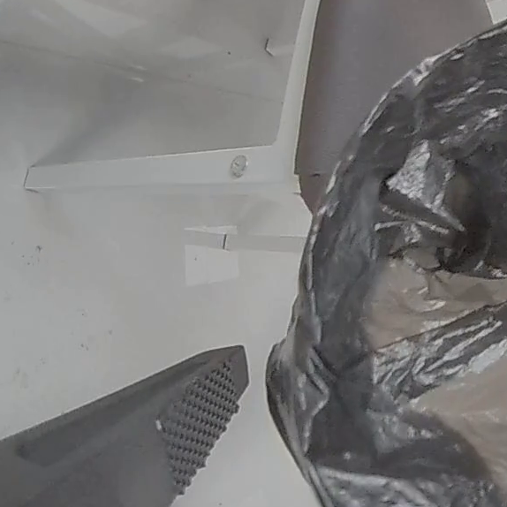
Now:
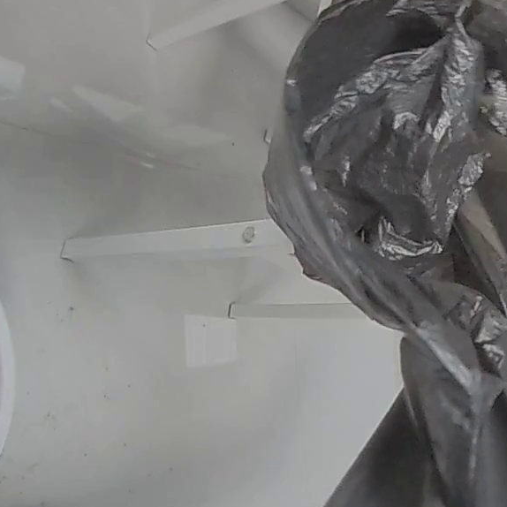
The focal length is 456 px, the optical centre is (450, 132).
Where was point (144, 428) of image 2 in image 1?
[130, 377]
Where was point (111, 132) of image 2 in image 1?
[84, 38]
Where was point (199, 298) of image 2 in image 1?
[189, 228]
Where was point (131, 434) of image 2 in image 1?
[116, 384]
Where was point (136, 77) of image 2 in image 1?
out of view
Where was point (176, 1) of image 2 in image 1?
out of view
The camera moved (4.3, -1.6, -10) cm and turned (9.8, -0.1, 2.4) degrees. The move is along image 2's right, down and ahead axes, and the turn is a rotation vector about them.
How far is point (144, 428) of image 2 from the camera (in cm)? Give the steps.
Match in image 1: (130, 377)
Lens distortion: too large to triangulate
Depth: about 53.2 cm
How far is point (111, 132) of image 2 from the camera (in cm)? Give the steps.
Match in image 1: (84, 38)
Lens distortion: too large to triangulate
Depth: about 59.4 cm
